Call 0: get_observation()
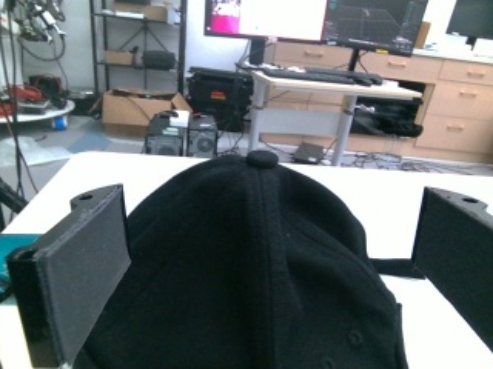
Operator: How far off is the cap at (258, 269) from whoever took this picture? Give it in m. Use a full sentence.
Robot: The z-distance from the camera to the cap at (258, 269) is 0.14 m.
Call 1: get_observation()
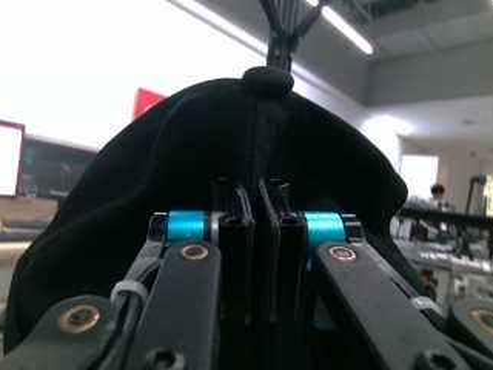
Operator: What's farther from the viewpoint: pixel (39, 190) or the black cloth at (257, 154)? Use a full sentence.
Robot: Comparing the black cloth at (257, 154) and pixel (39, 190), the more distant object is pixel (39, 190).
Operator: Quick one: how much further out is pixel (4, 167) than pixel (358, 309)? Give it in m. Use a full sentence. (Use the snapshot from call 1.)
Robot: Depth-wise, pixel (4, 167) exceeds pixel (358, 309) by 1.44 m.
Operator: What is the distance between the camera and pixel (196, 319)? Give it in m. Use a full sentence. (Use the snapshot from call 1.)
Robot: Pixel (196, 319) has a depth from the camera of 0.05 m.
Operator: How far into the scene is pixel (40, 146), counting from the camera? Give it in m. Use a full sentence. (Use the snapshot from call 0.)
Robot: Pixel (40, 146) appears at a camera distance of 2.15 m.
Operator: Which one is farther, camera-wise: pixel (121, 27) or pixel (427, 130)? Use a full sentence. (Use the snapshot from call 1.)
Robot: Of pixel (121, 27) and pixel (427, 130), the one sitting further away is pixel (427, 130).
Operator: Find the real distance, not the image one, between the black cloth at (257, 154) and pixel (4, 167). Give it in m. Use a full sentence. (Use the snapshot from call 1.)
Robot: The 3D distance between the black cloth at (257, 154) and pixel (4, 167) comes to 1.81 m.
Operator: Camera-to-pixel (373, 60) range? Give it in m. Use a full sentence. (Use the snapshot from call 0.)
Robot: The z-distance from the camera to pixel (373, 60) is 2.63 m.
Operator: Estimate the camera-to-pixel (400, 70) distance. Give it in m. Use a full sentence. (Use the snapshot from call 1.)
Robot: Measured from the camera, pixel (400, 70) is 5.24 m away.
